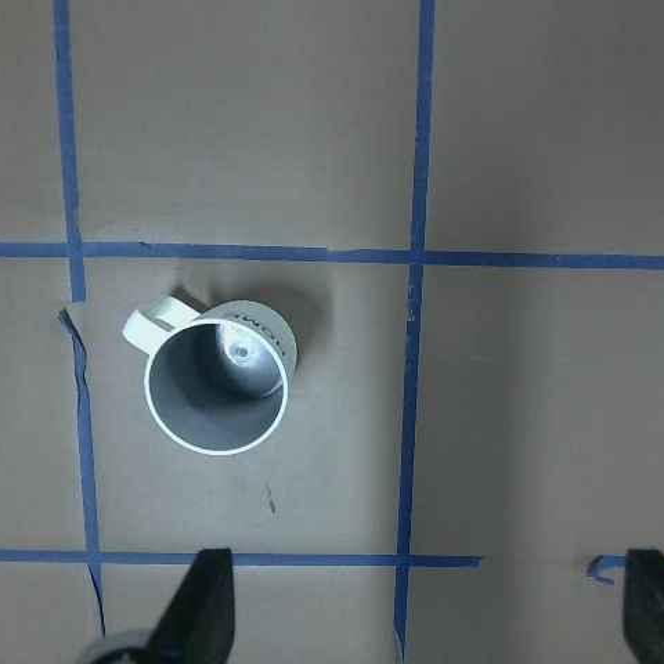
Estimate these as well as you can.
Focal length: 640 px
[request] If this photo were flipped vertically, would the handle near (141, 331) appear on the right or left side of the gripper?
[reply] Left.
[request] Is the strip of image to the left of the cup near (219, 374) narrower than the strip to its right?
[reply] Yes.
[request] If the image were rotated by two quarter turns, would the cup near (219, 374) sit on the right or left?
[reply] Right.
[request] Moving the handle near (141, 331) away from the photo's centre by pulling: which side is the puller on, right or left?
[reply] Left.
